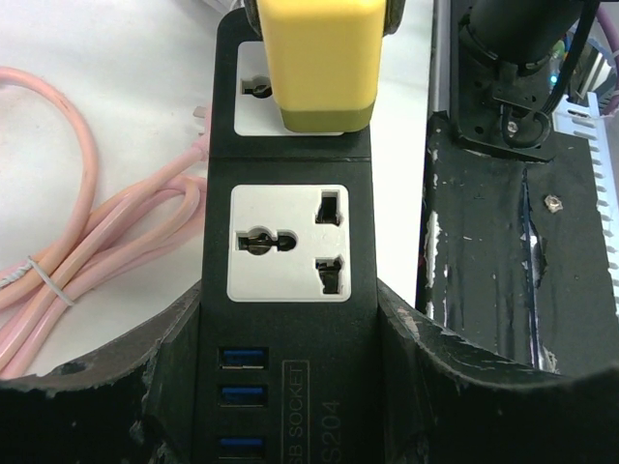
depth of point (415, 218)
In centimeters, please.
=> 24.6 cm.
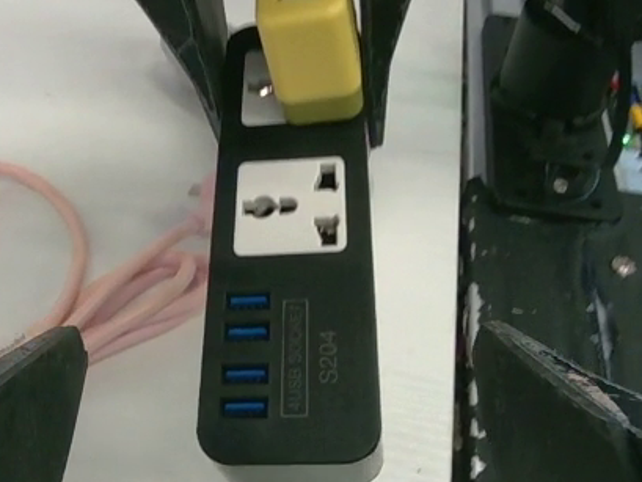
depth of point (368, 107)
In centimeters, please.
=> 23.5 cm.
